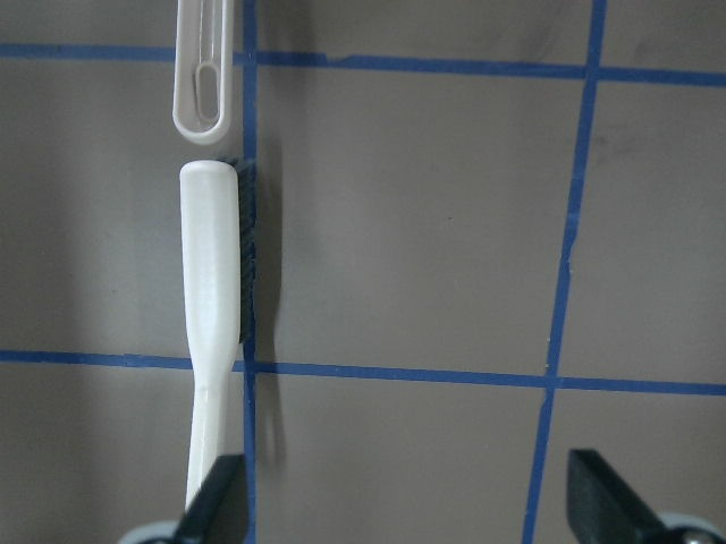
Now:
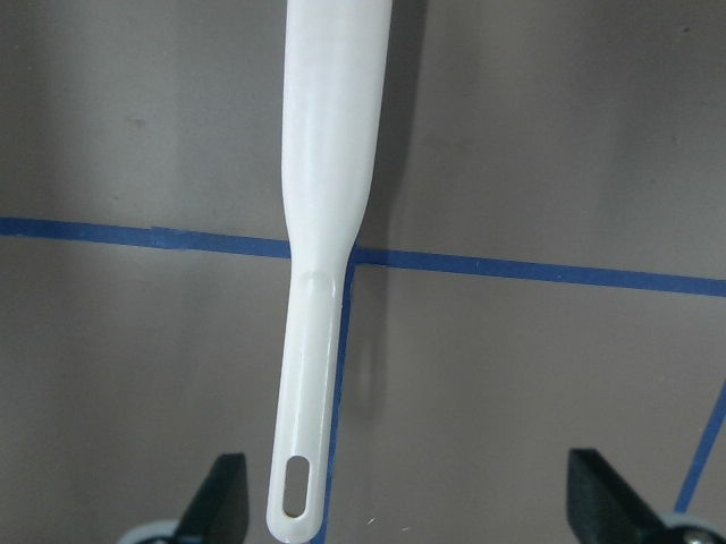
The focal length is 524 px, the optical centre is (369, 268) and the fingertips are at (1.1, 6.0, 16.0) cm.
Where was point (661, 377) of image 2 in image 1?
[485, 447]
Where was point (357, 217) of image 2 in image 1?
[232, 352]
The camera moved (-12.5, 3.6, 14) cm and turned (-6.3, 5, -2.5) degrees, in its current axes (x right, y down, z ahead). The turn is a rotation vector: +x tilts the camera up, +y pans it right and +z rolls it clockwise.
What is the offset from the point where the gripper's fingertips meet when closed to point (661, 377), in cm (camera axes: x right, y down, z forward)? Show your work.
Match in image 1: (485, 447)
Lens distortion: small
With the camera's turn undone = (485, 447) rotated by (6.3, -5, 2.5) degrees = (429, 386)
Shift in x = 429 - 661 = -232 px
Pixels from centre = 429 - 369 = 60 px
Depth = (focal length * move right - pixels from centre * move ahead) / shift = (524 * (-12.5) - 60 * 14) / (-232) = (-6550 - 840) / (-232) = -7390 / (-232) = 31.9 cm
Right of the camera = (x - centre x) * depth / focal length = (661 - 369) * 31.9 / 524 = 17.8 cm
Down from the camera = (y - centre y) * depth / focal length = (377 - 268) * 31.9 / 524 = 6.6 cm
From the fingertips = (right, down, depth) - fingertips = (17.8, 6.6, 31.9) - (1.1, 6.0, 16.0) = (16.7, 0.6, 15.9) cm
Would the fingertips close on that exact spot? no
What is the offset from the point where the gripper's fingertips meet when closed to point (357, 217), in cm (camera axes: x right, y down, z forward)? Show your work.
Match in image 1: (232, 352)
Lens distortion: small
With the camera's turn undone = (232, 352) rotated by (6.3, -5, 2.5) degrees = (181, 288)
Shift in x = 181 - 357 = -176 px
Pixels from centre = 181 - 369 = -188 px
Depth = (focal length * move right - pixels from centre * move ahead) / shift = (524 * (-12.5) - (-188) * 14) / (-176) = (-6550 - (-2632)) / (-176) = -3918 / (-176) = 22.3 cm
Right of the camera = (x - centre x) * depth / focal length = (357 - 369) * 22.3 / 524 = -0.5 cm
Down from the camera = (y - centre y) * depth / focal length = (217 - 268) * 22.3 / 524 = -2.2 cm
From the fingertips = (right, down, depth) - fingertips = (-0.5, -2.2, 22.3) - (1.1, 6.0, 16.0) = (-1.6, -8.2, 6.3) cm
Would the fingertips close on that exact spot? no
